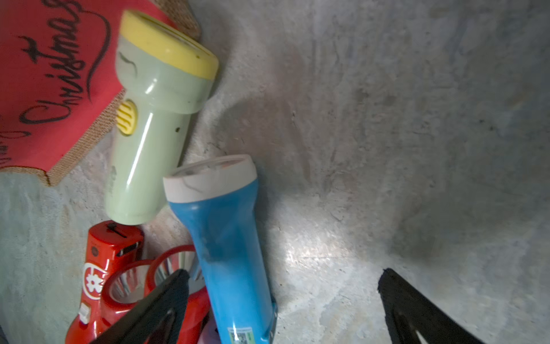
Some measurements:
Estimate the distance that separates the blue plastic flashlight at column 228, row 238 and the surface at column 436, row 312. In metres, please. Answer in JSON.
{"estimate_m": 0.085}
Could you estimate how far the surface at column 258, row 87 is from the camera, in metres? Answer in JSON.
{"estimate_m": 0.117}
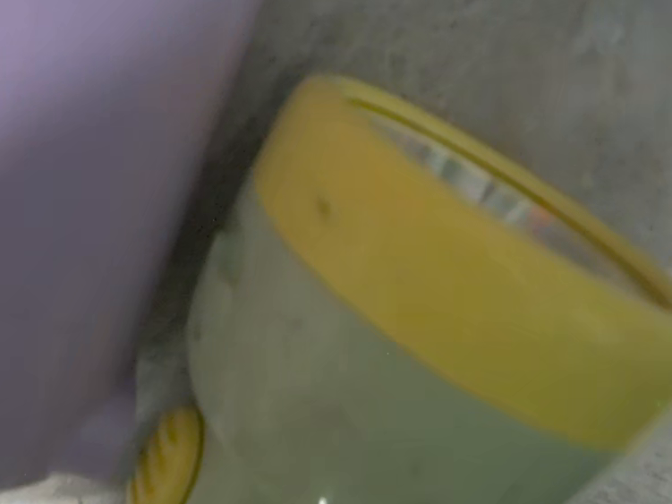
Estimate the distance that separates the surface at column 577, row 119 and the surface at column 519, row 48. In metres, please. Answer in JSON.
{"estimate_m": 0.012}
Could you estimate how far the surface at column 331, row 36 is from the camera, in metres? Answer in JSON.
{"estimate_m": 0.083}
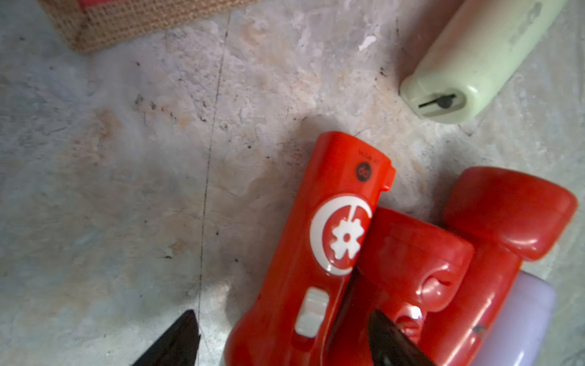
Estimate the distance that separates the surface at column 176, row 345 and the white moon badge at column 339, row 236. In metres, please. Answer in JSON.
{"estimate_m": 0.070}
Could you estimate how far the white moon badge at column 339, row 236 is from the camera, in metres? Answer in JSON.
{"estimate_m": 0.094}
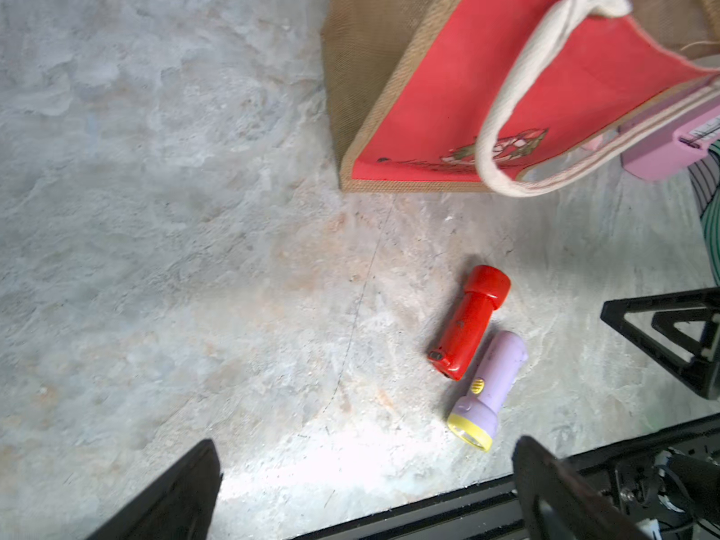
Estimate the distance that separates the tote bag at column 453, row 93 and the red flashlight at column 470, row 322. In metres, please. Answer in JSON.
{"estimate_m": 0.202}
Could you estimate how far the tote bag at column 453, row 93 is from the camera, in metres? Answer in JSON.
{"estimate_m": 0.220}
